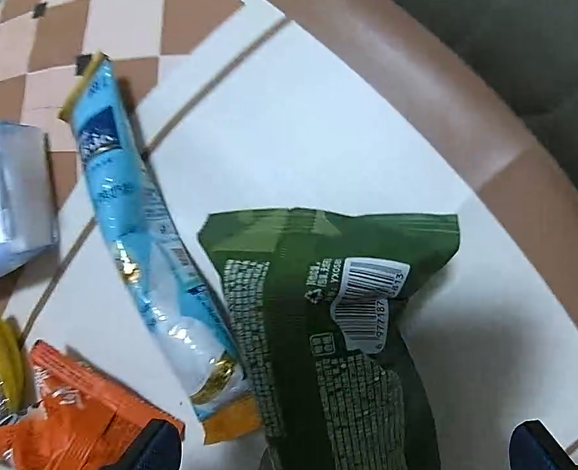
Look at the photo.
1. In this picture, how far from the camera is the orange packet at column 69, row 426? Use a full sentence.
The range from the camera to the orange packet at column 69, row 426 is 144 mm.
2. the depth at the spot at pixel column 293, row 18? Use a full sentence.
The camera's distance to the spot at pixel column 293, row 18 comes out to 155 mm.
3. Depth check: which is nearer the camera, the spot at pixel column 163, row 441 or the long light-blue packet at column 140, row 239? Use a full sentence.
Of the long light-blue packet at column 140, row 239 and the spot at pixel column 163, row 441, the one nearer the lens is the spot at pixel column 163, row 441.
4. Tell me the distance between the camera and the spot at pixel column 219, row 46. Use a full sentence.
The spot at pixel column 219, row 46 sits 162 mm from the camera.
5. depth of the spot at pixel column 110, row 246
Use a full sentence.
The z-distance from the camera to the spot at pixel column 110, row 246 is 146 mm.
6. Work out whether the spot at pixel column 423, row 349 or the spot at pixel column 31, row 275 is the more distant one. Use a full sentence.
Ranking the spot at pixel column 423, row 349 and the spot at pixel column 31, row 275 by depth, the farther comes out as the spot at pixel column 31, row 275.
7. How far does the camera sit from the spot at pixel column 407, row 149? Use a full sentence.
The spot at pixel column 407, row 149 has a depth from the camera of 144 mm.
